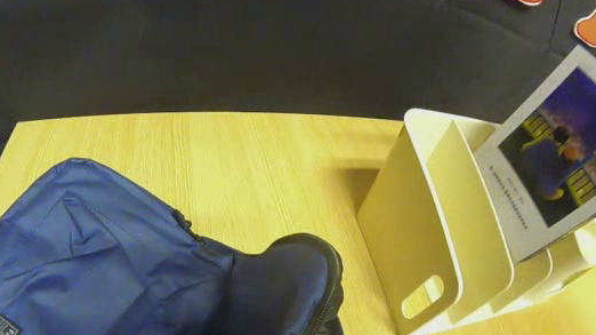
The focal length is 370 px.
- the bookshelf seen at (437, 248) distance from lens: 14 inches.
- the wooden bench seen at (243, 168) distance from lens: 22 inches.
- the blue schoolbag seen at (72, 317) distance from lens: 10 inches.
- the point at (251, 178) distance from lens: 21 inches.
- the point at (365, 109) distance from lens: 27 inches.
